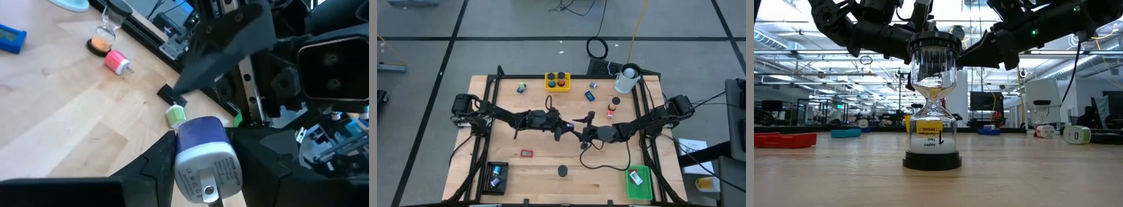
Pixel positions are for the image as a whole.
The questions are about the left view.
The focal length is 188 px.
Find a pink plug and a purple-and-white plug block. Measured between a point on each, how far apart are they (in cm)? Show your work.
Pink plug: at (117, 62), depth ≈ 32.9 cm
Purple-and-white plug block: at (201, 150), depth ≈ 8.0 cm
Offset in the image plane ≈ 15.9 cm
Depth offset = 32.9 - 8.0 = 24.9 cm
Distance = sqrt(offset in the image plane^2 + depth offset^2) = sqrt(15.9^2 + 24.9^2) = 29.5 cm
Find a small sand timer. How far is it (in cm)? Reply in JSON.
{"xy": [104, 34], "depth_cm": 33.9}
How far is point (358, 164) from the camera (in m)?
0.559
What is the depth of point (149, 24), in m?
0.557
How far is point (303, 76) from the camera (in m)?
0.143
